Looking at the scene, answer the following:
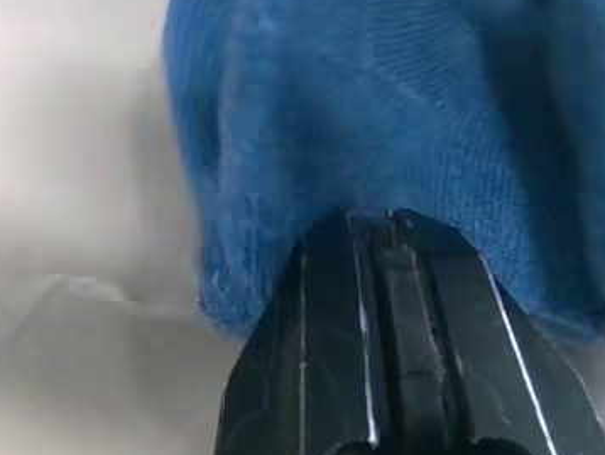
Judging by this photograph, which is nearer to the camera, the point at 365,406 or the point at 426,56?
the point at 365,406

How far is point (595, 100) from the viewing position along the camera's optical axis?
0.086 meters

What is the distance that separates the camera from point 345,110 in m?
0.091

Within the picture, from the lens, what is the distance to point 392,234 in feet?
0.261

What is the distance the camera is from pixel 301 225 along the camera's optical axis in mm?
87

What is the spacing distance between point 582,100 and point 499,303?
0.116 ft

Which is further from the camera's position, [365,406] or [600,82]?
[600,82]

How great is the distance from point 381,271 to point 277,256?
0.017 meters

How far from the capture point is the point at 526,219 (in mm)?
97

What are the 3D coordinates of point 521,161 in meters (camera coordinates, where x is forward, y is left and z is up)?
(0.096, -0.032, 0.010)

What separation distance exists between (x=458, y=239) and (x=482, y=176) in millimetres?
23

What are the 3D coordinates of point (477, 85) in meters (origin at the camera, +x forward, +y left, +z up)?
(0.097, -0.026, 0.021)

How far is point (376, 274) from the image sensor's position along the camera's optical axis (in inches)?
2.83

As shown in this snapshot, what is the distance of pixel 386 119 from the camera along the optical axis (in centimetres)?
9.3

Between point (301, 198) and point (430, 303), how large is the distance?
0.086 ft

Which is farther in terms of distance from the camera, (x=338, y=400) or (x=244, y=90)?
(x=244, y=90)

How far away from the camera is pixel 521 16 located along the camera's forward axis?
9.3cm

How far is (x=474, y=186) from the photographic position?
9.7cm

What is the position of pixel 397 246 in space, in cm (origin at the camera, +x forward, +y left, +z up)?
(7.7, -1.1, -0.2)

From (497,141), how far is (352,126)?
0.023 metres
